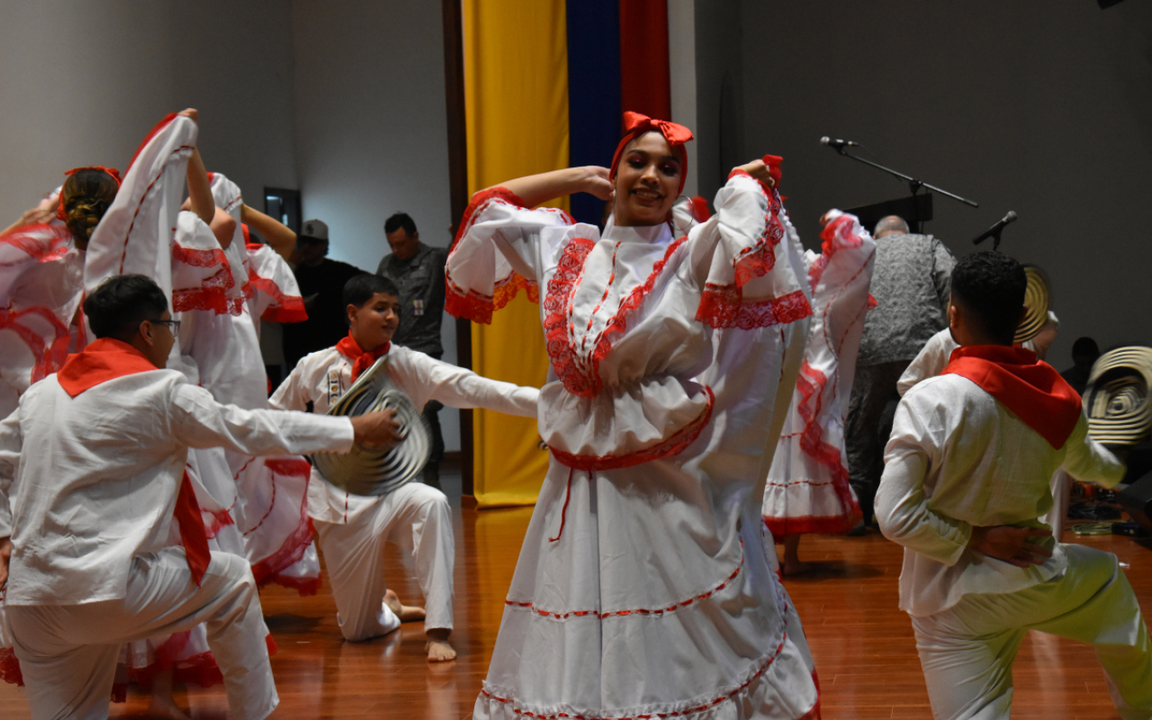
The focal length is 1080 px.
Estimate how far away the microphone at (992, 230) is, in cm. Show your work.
Edges: (974, 244), (1015, 211)
Actual size across the line of sight ≈ 24.9 cm
Size in the image = √((1015 − 974)² + (244 − 211)²) = 53 px
Distance = focal length × actual size ÷ size in the image = 1080 × 24.9 ÷ 53 = 507.4 cm
